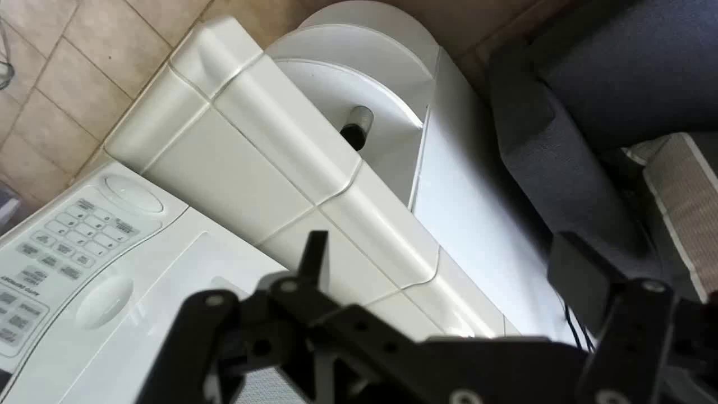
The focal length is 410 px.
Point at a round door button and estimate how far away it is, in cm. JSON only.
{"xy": [133, 194], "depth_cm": 44.5}
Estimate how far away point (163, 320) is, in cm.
38.8
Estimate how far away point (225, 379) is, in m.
0.105
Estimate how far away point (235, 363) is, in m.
0.112
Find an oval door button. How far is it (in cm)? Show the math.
Position in the image: (103, 303)
Edge pixels: (92, 290), (116, 314)
Apparent span = √((116 − 92)² + (314 − 290)²) = 34 px
Physical span ≈ 3.0 cm
Distance = focal length × physical span ÷ apparent span = 410 × 3.0 ÷ 34 = 36.2 cm
